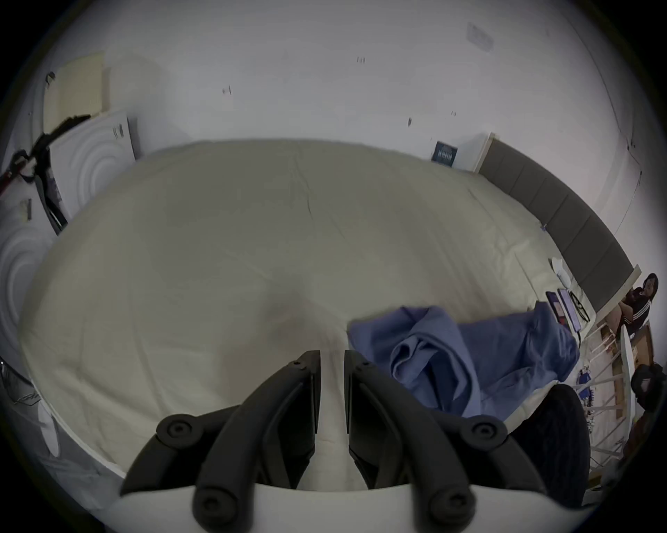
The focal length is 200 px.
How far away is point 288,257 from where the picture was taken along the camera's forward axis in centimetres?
27.3

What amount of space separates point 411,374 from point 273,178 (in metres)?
0.477

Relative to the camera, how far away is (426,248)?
1.118ft

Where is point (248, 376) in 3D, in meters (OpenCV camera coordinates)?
(-0.083, 0.107, 0.162)

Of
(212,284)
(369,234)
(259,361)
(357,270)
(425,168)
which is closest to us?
(259,361)

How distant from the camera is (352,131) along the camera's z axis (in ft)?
2.888

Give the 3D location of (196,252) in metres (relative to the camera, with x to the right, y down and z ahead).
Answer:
(-0.207, -0.022, 0.251)

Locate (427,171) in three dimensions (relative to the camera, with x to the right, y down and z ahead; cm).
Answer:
(40.1, -41.2, 72.1)

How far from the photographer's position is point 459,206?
1.692 feet

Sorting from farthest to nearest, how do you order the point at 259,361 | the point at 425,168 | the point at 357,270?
the point at 425,168 → the point at 357,270 → the point at 259,361

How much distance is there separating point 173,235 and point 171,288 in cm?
12.0

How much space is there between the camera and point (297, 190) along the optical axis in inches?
16.10

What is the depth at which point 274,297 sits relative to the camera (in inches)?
8.94

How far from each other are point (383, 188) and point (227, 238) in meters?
0.399

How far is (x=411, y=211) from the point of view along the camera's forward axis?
42.9cm

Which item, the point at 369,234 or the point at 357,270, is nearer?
the point at 357,270

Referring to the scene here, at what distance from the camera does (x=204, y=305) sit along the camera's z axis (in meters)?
0.201

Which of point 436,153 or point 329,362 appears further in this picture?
point 436,153

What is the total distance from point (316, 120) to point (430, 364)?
1.080 m

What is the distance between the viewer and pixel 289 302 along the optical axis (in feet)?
0.741

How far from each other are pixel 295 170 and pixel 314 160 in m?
0.112

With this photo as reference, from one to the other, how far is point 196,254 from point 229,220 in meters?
0.090

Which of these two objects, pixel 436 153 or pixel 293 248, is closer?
pixel 293 248
